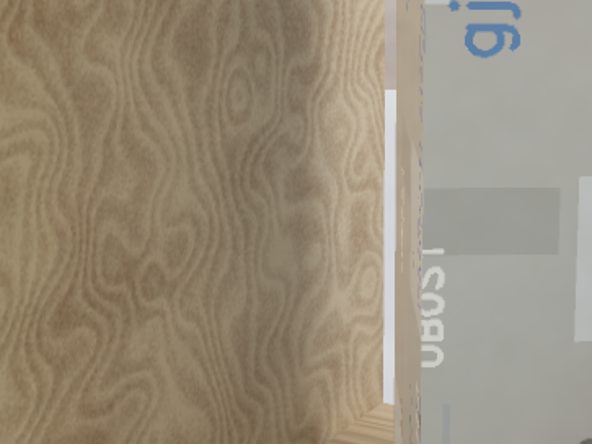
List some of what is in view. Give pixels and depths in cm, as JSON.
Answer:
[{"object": "box", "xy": [509, 146], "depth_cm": 33.8}]

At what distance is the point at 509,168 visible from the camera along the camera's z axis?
34.0 centimetres

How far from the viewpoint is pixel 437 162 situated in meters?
0.339

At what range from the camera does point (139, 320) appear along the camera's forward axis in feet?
1.255

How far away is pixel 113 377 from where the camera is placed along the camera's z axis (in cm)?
37.7

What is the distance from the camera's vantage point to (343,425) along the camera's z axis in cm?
47.3

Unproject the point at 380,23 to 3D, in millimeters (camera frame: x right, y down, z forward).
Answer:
(21, -50, 463)

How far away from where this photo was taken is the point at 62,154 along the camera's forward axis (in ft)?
1.152

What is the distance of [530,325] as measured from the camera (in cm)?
34.8

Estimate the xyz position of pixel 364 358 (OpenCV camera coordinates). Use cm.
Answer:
(1.8, 3.5, 47.9)

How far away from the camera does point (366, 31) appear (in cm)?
45.6
